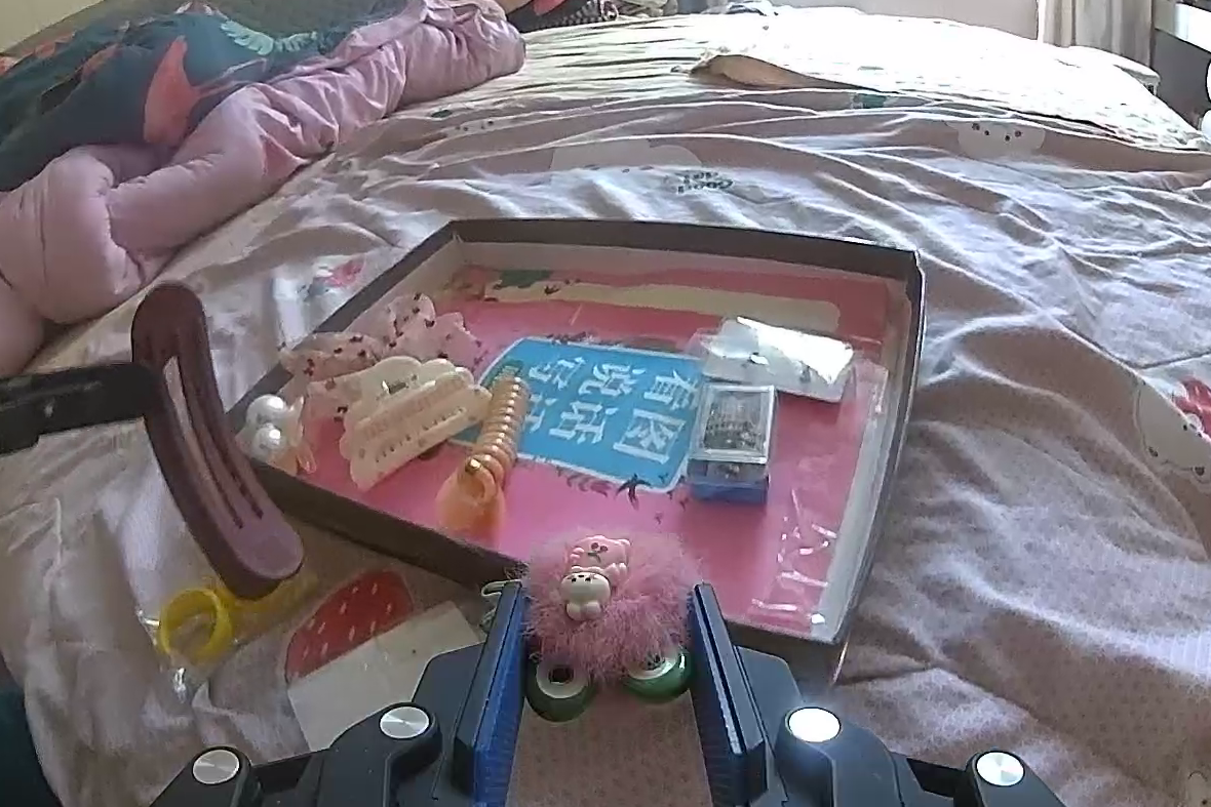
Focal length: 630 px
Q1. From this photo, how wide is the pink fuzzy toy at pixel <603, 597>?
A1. 2.8cm.

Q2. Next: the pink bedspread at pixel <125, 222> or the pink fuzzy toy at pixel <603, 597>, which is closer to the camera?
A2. The pink fuzzy toy.

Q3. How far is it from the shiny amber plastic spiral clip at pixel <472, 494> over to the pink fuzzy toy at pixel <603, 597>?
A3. 14.7cm.

